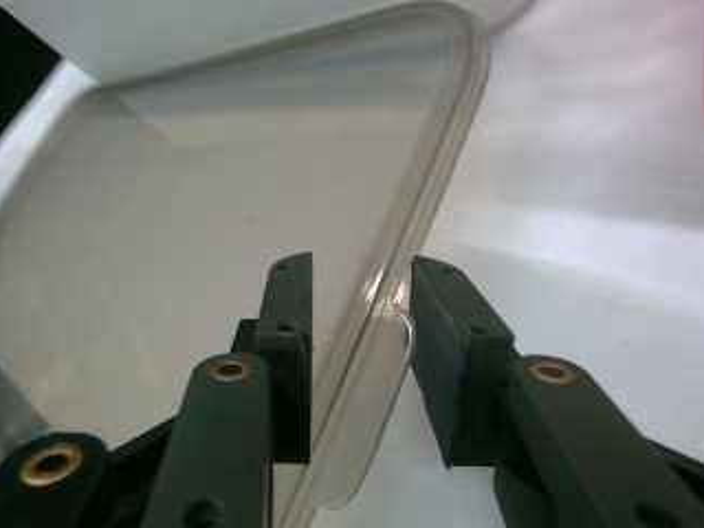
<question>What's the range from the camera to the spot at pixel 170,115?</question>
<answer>It's roughly 24.2 centimeters from the lens.</answer>
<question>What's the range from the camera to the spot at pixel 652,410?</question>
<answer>It's roughly 9.8 centimeters from the lens.</answer>
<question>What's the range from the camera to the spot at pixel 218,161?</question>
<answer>It's roughly 20.4 centimeters from the lens.</answer>
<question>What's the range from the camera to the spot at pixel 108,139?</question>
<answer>It's roughly 26.7 centimeters from the lens.</answer>
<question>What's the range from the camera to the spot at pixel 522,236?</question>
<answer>It's roughly 12.8 centimeters from the lens.</answer>
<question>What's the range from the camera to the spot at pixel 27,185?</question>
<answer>It's roughly 29.0 centimeters from the lens.</answer>
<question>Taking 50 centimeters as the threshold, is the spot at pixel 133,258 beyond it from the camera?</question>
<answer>No</answer>
